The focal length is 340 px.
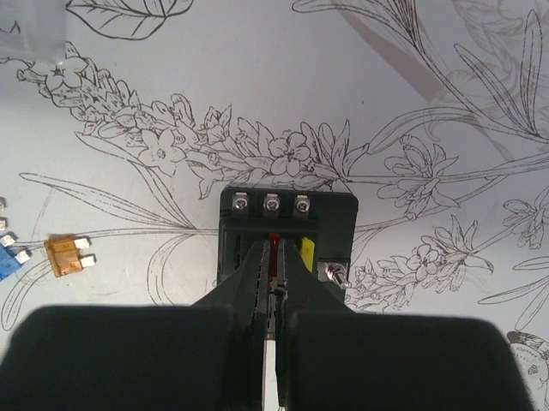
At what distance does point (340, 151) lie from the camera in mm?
171

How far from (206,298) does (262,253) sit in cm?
4.0

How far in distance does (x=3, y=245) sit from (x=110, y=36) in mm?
111

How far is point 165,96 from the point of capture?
15.4cm

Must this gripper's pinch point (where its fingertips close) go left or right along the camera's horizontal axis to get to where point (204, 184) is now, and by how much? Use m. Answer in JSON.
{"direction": "left", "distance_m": 0.030}

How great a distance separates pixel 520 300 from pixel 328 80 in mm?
183

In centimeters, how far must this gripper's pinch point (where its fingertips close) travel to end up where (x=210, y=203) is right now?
4.0

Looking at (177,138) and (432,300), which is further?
(432,300)

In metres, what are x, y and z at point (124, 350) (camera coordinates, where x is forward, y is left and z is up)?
(0.032, 0.014, -0.014)

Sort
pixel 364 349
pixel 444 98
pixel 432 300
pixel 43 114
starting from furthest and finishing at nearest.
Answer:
pixel 432 300, pixel 444 98, pixel 43 114, pixel 364 349

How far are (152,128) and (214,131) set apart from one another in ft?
0.09

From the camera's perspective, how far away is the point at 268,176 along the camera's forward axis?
17.0 centimetres

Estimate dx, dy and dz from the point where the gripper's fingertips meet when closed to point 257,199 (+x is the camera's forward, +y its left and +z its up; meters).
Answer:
(0.017, 0.004, 0.022)

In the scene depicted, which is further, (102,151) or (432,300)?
(432,300)

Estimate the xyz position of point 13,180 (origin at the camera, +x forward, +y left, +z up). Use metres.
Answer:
(0.154, 0.122, 0.013)

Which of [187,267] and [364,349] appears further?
[187,267]

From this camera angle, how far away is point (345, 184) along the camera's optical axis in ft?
0.58

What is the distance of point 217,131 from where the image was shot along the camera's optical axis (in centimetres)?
16.1

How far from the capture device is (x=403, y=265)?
0.19 metres

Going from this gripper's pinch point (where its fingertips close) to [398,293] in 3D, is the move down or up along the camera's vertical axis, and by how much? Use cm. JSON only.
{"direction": "down", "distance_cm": 3.3}

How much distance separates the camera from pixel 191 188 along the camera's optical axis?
0.545ft

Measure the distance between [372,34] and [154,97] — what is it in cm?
10.6

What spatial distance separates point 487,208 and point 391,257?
0.06 metres

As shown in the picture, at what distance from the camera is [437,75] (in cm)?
16.7

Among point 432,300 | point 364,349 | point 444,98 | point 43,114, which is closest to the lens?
point 364,349

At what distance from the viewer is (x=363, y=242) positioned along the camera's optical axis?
186 mm

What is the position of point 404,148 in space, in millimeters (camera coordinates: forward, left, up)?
(175, -66, 31)
